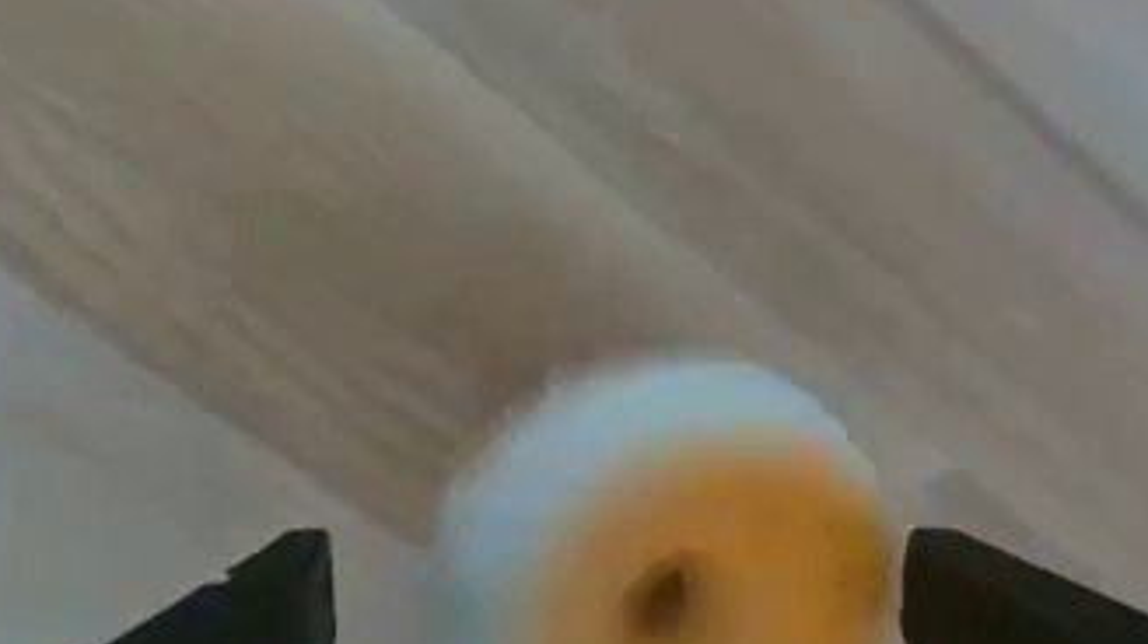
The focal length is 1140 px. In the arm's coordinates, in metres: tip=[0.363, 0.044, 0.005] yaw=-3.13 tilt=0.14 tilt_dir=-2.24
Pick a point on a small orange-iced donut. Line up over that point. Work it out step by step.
Small orange-iced donut: at (670, 593)
Where the gripper would land: (619, 563)
Offset right in the image ≈ 0.005 m
Offset up in the image ≈ -0.004 m
Image right, in the arm's axes = (cos(yaw), sin(yaw)) = (cos(-3.13), sin(-3.13)) = (-1.000, -0.012)
Image up, in the arm's axes = (-sin(yaw), cos(yaw)) = (0.012, -1.000)
Move = offset right * image right + offset up * image up = 0.005 * (-1.000, -0.012) + (-0.004) * (0.012, -1.000) = (-0.005, 0.004) m
New position = tip + move = (0.363, 0.044) + (-0.005, 0.004) = (0.358, 0.048) m
Length of the move = sqrt((-0.005)^2 + 0.004^2) = 0.006 m
Lined up before moving (within 0.02 m)? 0.006 < 0.02, so yes
